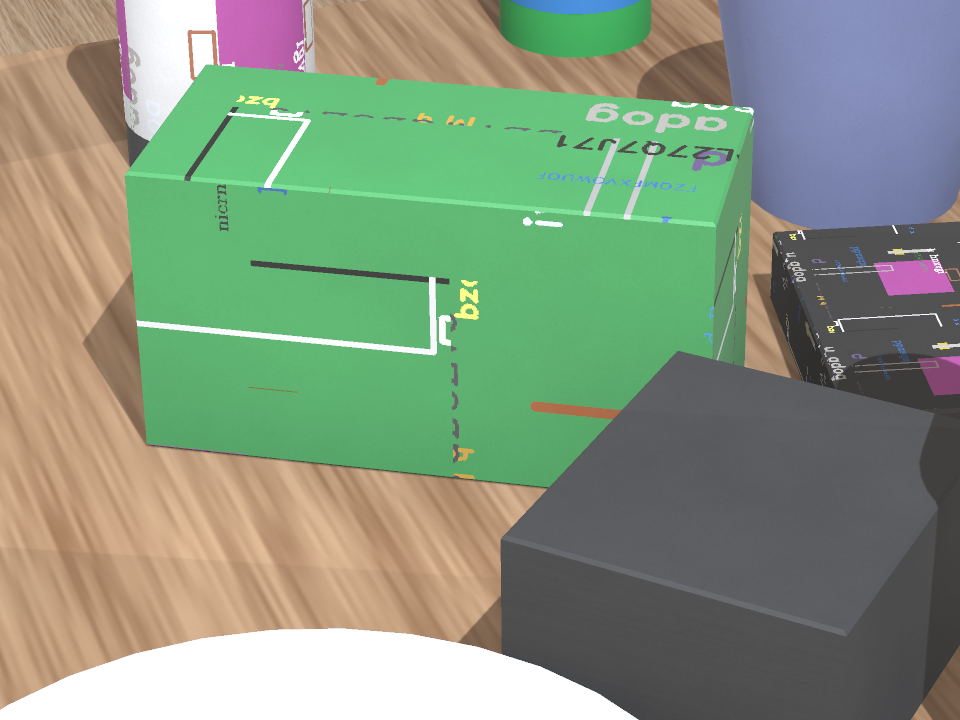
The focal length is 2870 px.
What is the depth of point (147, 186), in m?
0.676
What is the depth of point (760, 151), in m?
0.809
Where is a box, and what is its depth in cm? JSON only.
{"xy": [427, 267], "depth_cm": 67.1}
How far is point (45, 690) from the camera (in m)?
0.587
